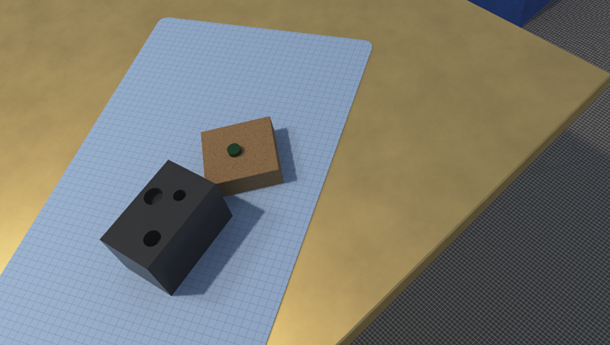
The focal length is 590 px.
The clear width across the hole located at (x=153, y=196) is 21 mm.
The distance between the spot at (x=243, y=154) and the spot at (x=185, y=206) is 110 mm.
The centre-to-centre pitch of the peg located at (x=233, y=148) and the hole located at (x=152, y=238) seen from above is 146 mm.
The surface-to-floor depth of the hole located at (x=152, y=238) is 16 mm.
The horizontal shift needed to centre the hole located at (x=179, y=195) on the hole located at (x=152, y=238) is 54 mm.
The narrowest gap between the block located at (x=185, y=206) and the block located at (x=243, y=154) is 6 mm.
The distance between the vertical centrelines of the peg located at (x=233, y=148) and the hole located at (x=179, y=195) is 92 mm.
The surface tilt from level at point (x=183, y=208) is 0 deg.
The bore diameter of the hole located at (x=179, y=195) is 14 mm.
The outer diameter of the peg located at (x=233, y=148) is 16 mm.
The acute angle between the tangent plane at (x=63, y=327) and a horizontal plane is 0 deg.
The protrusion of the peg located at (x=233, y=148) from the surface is 7 mm.
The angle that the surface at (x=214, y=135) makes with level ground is 0 deg.
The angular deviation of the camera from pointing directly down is 35 deg.
